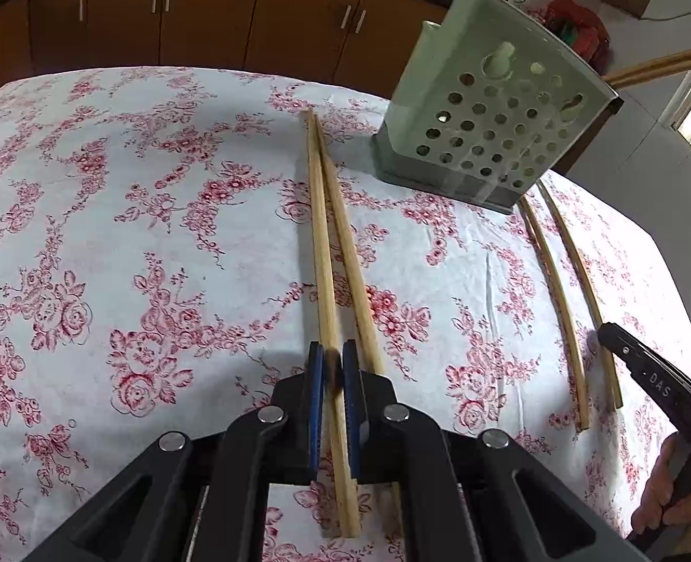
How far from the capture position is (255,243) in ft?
0.485

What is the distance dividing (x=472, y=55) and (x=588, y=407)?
222 mm

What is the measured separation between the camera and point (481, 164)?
0.197 m

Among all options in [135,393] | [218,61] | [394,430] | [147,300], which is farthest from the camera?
[218,61]

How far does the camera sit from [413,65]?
6.43 inches

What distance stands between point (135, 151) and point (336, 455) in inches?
7.74

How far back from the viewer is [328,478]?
4.08 inches

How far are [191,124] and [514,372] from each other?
25.1cm

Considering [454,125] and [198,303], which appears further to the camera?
[454,125]

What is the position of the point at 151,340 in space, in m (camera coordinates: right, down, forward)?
(-0.076, 0.024, 0.109)

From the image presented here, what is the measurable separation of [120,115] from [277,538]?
10.38 inches

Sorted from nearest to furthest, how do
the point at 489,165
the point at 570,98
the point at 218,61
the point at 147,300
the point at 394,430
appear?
the point at 394,430 → the point at 147,300 → the point at 570,98 → the point at 489,165 → the point at 218,61

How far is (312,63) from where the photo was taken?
105.8 centimetres

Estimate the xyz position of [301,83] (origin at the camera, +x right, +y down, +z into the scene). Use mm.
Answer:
(-37, -174, 243)

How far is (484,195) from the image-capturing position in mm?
221

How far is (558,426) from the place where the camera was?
14.5cm

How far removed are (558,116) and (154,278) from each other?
24.9 cm

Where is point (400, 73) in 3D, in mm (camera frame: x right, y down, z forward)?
(237, -857, 1115)

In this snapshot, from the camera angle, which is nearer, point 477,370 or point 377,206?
point 477,370

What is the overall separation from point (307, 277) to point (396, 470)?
0.318ft

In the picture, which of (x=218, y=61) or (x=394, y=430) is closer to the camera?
(x=394, y=430)

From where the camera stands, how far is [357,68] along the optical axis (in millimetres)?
1090

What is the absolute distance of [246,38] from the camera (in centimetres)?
91.9
